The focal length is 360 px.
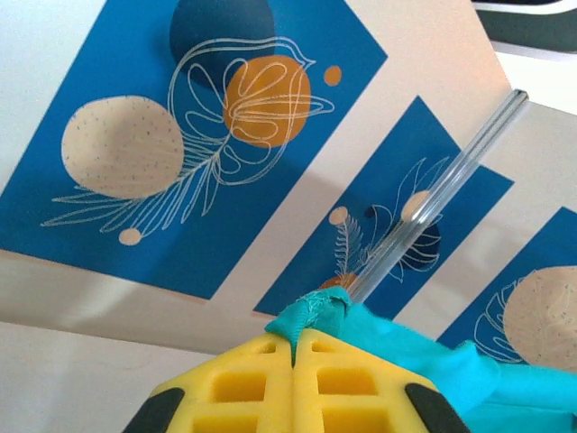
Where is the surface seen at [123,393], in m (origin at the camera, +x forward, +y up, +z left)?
(0.603, -0.305, 0.285)

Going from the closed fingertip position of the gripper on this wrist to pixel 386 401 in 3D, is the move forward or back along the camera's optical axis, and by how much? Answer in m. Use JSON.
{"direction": "back", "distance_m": 0.034}

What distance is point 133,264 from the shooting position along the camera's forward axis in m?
0.64

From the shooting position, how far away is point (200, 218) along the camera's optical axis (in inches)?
25.88

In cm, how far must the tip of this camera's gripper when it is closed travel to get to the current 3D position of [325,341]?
1.4

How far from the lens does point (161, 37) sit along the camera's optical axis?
0.48 m

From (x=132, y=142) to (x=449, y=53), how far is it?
2.086ft

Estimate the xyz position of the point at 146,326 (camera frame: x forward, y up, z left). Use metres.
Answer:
(0.731, -0.228, 0.295)

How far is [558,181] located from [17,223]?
1025mm

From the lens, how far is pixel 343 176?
762mm

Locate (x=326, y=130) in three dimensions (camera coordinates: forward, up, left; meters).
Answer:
(0.681, 0.164, -0.073)

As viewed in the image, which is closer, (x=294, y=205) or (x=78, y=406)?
(x=78, y=406)

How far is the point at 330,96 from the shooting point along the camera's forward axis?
0.65 meters

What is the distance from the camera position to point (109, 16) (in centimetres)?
44.3

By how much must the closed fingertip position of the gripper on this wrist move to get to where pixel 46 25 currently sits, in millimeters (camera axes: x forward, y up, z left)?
(327, 263, 292)

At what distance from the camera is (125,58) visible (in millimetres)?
474

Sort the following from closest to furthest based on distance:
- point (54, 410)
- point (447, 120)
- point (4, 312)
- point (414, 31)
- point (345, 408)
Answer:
point (345, 408)
point (54, 410)
point (4, 312)
point (414, 31)
point (447, 120)

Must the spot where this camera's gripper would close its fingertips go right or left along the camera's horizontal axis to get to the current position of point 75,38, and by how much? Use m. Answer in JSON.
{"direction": "left", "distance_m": 0.269}

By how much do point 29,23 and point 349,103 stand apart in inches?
19.43

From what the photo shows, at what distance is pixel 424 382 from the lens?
0.213ft

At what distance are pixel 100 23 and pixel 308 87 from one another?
32.4 centimetres

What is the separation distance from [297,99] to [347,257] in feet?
1.48

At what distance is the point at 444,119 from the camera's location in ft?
2.67

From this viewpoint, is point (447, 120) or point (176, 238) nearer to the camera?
point (176, 238)

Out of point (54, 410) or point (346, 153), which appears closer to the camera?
point (54, 410)

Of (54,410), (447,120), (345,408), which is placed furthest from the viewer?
(447,120)

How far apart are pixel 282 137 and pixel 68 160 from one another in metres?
0.34
